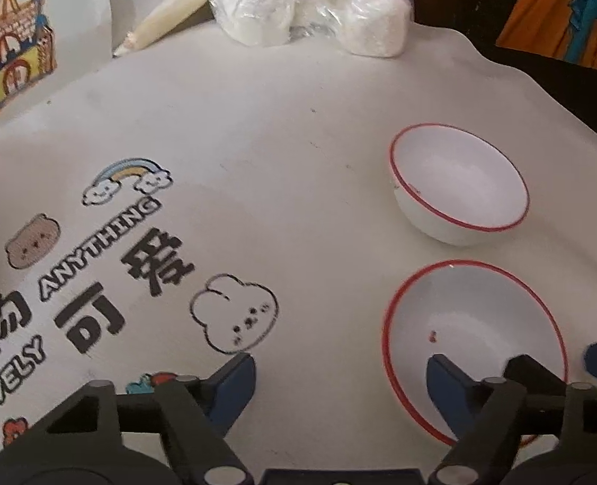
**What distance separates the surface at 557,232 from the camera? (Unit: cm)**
24.3 cm

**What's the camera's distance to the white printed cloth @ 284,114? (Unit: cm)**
28.8 cm

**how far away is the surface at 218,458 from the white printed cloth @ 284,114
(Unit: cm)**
26.2 cm

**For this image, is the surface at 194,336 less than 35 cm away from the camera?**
yep

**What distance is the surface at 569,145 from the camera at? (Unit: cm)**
32.4 cm

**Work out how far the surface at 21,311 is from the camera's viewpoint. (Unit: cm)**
17.3 cm

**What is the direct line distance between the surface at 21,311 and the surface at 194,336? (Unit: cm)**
10.2 cm

